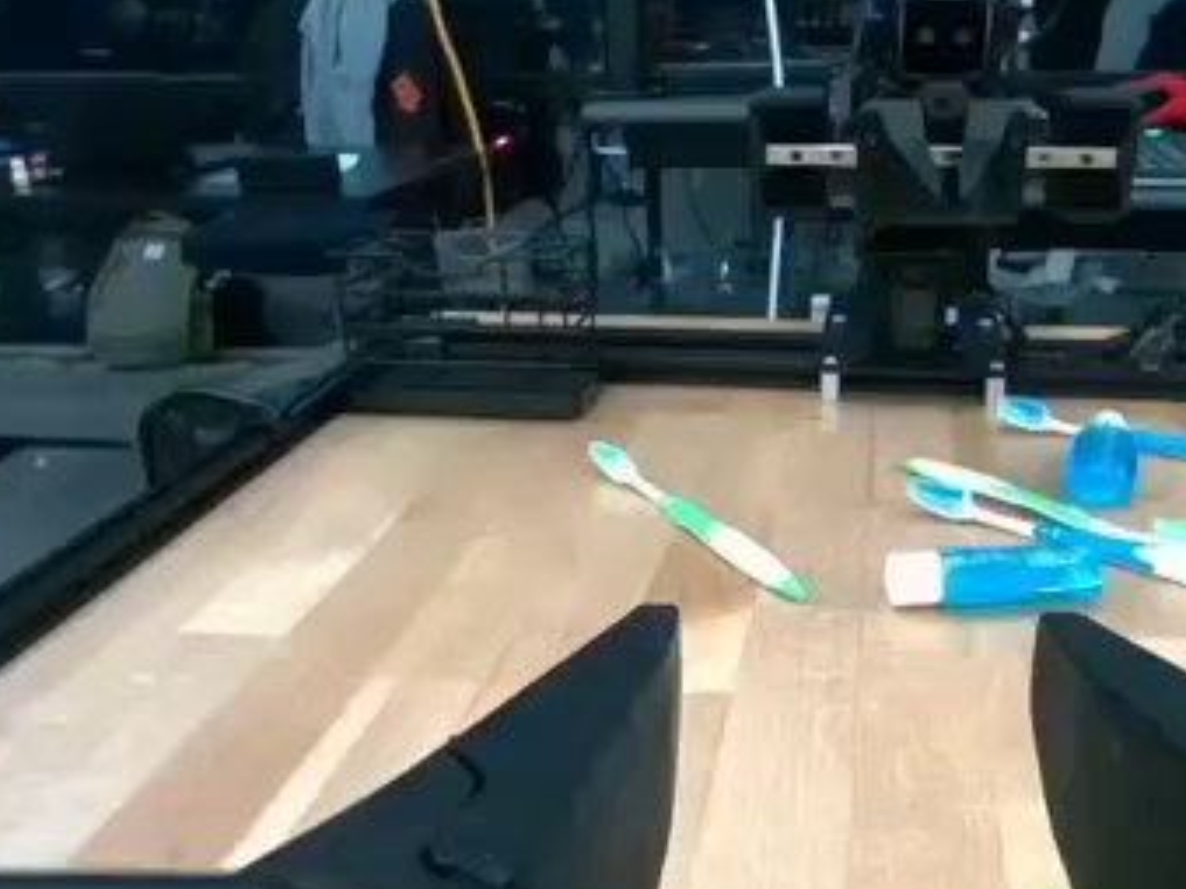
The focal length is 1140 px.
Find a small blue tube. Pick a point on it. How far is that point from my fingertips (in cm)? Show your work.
Where the fingertips would meet: at (854, 657), depth: about 11.0 cm
Small blue tube: at (1005, 575), depth: about 48.9 cm
Forward = object depth - fingertip depth = 48.9 - 11.0 = 37.9 cm
Right of the fingertips: about 10.1 cm
Down from the fingertips: about 3.1 cm
Total distance = sqrt(forward^2 + right^2 + down^2) = sqrt(37.9^2 + 10.1^2 + 3.1^2) = 39.3 cm
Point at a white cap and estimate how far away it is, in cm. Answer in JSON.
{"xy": [914, 568], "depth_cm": 50.1}
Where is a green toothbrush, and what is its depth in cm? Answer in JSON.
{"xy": [725, 540], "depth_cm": 53.7}
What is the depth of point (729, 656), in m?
0.447
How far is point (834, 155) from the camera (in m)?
0.560
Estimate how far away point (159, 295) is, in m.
3.485
